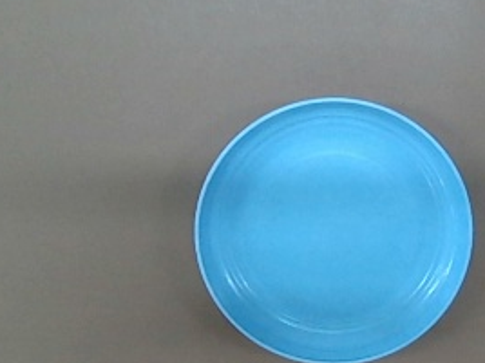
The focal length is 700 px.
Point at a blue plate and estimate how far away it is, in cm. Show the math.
Position in the image: (332, 226)
Edge pixels: (196, 231), (471, 231)
Apparent span = 471 - 196 = 275 px
Physical span ~ 19.5 cm
Depth = focal length * physical span / apparent span = 700 * 19.5 / 275 = 49.6 cm
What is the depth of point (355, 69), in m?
0.492
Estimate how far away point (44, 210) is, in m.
0.516
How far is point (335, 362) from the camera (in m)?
0.522
